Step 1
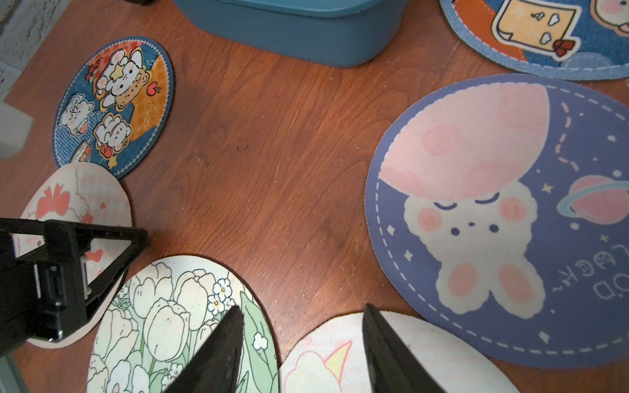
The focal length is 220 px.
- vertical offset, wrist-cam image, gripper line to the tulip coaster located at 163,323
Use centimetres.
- Shift 8.9 cm down to line up.
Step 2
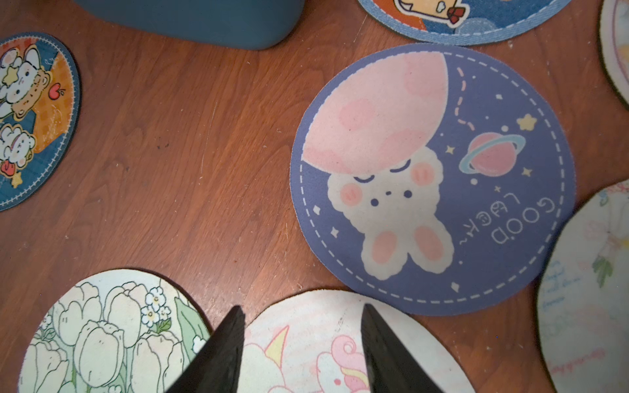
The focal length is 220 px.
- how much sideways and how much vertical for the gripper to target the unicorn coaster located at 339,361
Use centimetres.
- Shift 2.2 cm right and 6.8 cm down.
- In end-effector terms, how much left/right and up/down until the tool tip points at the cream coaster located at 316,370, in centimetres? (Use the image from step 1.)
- Move the gripper 0.7 cm right and 8.3 cm down.
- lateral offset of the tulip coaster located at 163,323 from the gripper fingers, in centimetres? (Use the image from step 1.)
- Approximately 12.2 cm left.
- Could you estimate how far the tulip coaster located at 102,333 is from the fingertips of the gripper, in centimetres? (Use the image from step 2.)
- The gap is 18.6 cm.
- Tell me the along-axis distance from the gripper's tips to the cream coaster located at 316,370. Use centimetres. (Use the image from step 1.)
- Roughly 2.3 cm ahead of the tips.
